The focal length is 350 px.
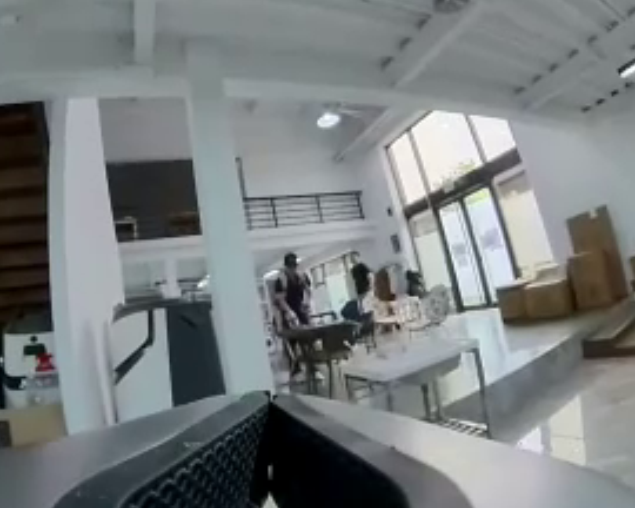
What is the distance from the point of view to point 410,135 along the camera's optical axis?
5.792 metres

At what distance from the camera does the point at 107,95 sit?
69.26 inches

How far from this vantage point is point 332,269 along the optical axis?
587.0 cm

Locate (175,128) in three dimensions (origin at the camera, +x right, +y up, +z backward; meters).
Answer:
(-2.352, 2.095, -5.387)

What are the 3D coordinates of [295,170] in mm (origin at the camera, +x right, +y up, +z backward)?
(-351, 1355, -5665)

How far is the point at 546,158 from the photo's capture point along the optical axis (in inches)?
186.51

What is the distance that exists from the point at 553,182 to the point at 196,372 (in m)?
5.283

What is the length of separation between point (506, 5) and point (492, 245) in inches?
162.92

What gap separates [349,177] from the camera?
19.733 ft

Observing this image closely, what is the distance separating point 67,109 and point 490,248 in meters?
5.880

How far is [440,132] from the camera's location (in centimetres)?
555.5

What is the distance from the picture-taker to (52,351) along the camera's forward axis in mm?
1945

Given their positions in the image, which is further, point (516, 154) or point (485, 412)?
point (516, 154)

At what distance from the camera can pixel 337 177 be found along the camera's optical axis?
5.951 m

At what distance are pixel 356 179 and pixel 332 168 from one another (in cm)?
45.9

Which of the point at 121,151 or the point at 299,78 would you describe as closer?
the point at 299,78

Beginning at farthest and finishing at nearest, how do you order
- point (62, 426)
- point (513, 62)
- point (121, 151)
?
point (121, 151) > point (513, 62) > point (62, 426)

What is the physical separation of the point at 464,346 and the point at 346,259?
3.991 metres

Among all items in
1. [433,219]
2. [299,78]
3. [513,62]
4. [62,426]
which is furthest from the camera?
[433,219]

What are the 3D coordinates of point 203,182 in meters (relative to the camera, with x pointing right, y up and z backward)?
(-0.602, 0.378, -1.791)

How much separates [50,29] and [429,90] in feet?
9.015

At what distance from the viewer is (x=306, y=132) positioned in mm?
5844

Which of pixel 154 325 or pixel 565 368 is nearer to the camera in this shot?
pixel 154 325
